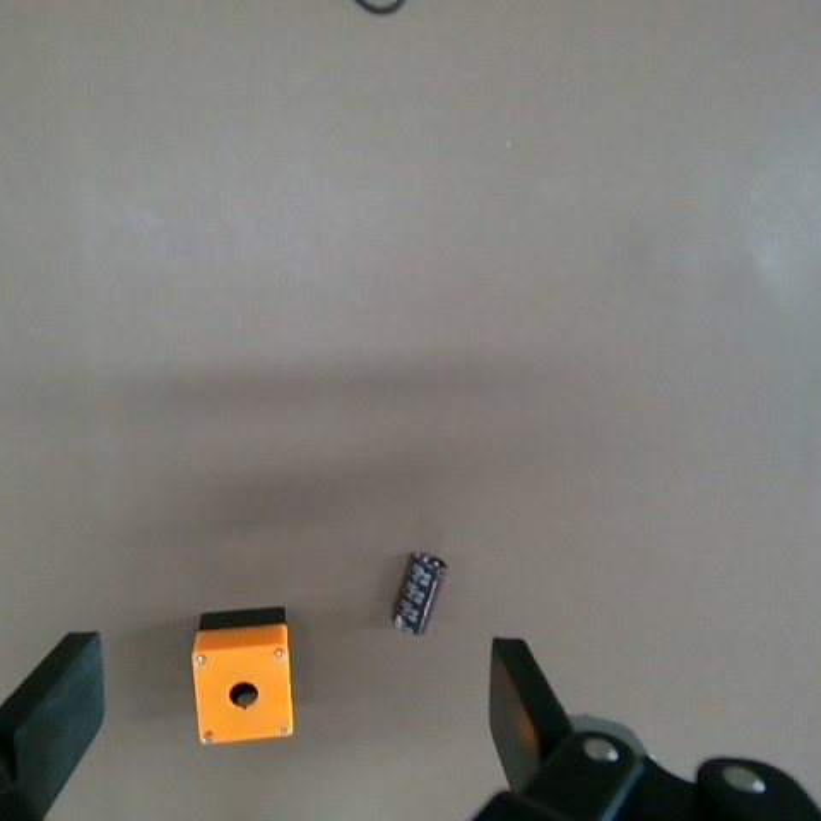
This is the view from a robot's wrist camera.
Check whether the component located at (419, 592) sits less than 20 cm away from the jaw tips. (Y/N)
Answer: N
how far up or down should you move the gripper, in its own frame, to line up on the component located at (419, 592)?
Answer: down by 5.2 in
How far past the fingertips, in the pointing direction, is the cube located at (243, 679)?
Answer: 12.5 in
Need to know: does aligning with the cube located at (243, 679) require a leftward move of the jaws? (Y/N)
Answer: Y
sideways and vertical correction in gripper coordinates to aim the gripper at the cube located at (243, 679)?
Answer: left by 2.5 in, then down by 7.1 in
